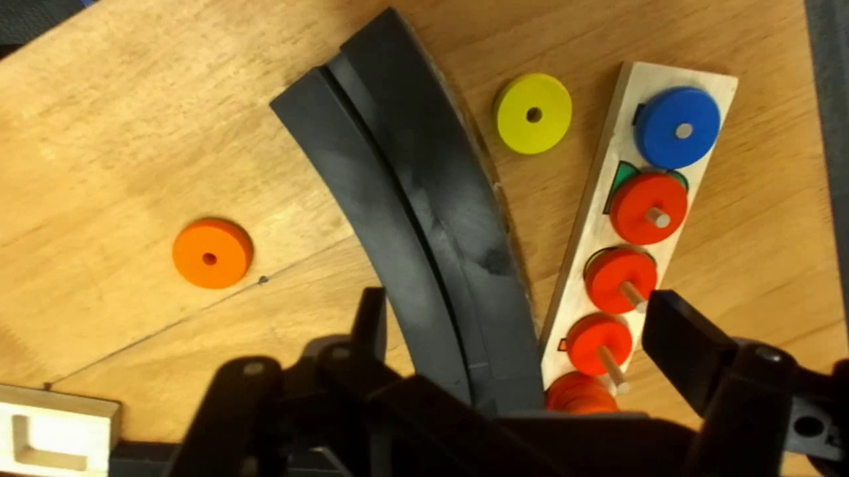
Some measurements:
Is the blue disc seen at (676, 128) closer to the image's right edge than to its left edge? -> yes
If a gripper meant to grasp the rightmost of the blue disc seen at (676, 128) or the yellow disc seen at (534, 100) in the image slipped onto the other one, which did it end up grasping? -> the yellow disc
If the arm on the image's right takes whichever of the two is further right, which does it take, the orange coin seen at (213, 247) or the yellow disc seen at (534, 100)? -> the yellow disc
